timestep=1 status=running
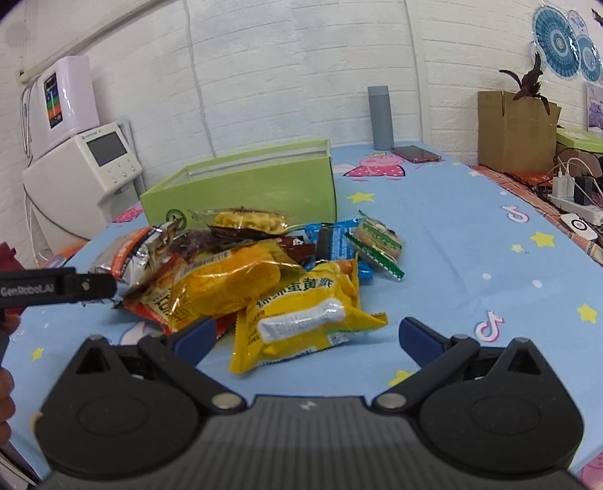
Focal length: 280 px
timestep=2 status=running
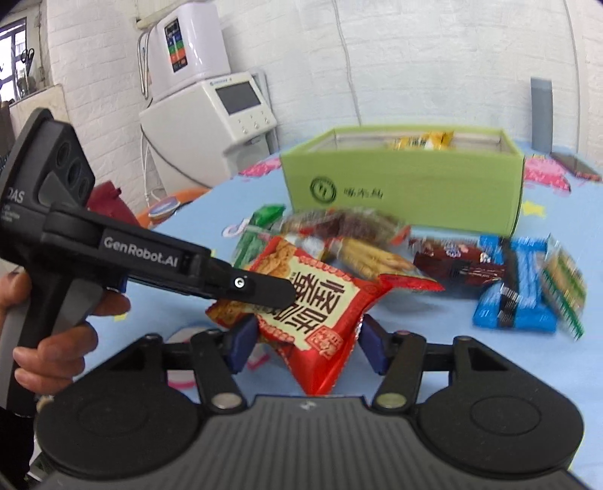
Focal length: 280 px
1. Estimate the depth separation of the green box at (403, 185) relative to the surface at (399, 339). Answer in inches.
7.3 inches.
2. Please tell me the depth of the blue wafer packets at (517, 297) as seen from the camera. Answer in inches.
6.6 inches.
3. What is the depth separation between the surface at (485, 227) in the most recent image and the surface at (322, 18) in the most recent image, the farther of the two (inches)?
14.1 inches.
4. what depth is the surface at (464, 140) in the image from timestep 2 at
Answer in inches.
13.7 inches.
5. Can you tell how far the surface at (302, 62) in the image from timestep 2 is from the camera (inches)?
28.8 inches.
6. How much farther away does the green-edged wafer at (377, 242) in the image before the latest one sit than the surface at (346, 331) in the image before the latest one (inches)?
2.9 inches.
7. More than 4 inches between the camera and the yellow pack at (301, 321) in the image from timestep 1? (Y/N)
Y.
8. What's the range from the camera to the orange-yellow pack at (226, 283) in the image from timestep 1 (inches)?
7.8 inches.
